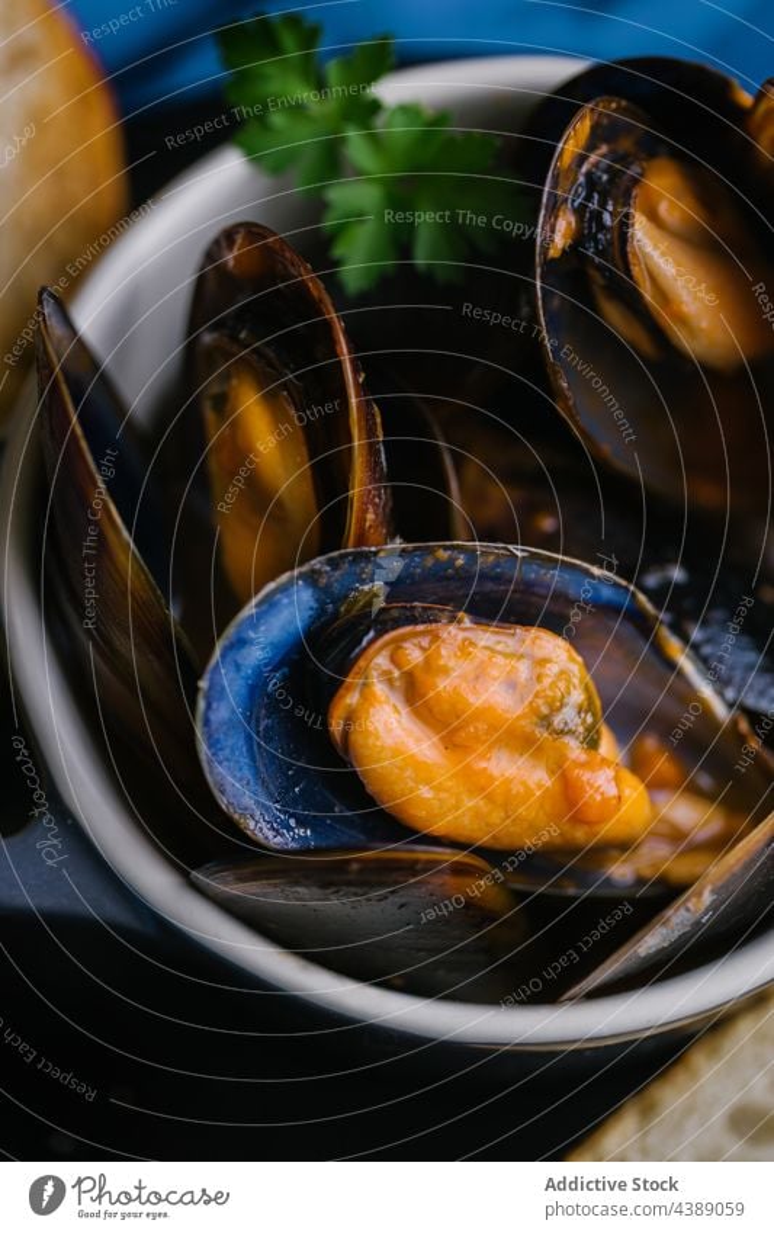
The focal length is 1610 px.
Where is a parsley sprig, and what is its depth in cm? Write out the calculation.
Position in the image: (365, 154)
Edge pixels: (222, 32), (487, 253)
Apparent span = sqrt((487 - 222)**2 + (253 - 32)**2) = 345 px
Physical span ~ 3.9 cm
Depth = focal length * physical span / apparent span = 1610 * 3.9 / 345 = 18.2 cm
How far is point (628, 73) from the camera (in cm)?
18.0
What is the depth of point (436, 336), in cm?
19.0
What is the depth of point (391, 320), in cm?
18.8
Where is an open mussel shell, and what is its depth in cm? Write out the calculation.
Position in the image: (442, 583)
Edge pixels: (202, 700), (699, 670)
Apparent span = sqrt((699 - 202)**2 + (700 - 670)**2) = 498 px
Physical span ~ 5.4 cm
Depth = focal length * physical span / apparent span = 1610 * 5.4 / 498 = 17.5 cm
